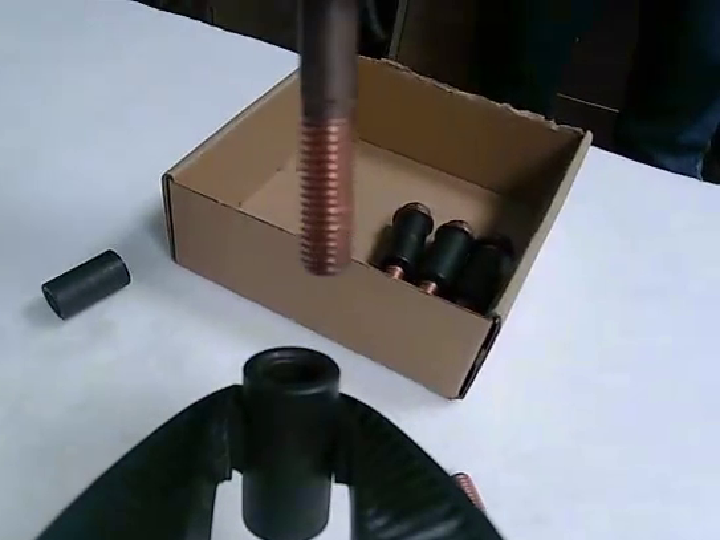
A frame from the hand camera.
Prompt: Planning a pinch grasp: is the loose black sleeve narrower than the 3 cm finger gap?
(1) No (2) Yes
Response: 2

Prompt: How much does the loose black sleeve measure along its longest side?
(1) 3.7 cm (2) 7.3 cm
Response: 1

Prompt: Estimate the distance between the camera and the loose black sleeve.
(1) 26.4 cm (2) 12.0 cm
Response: 1

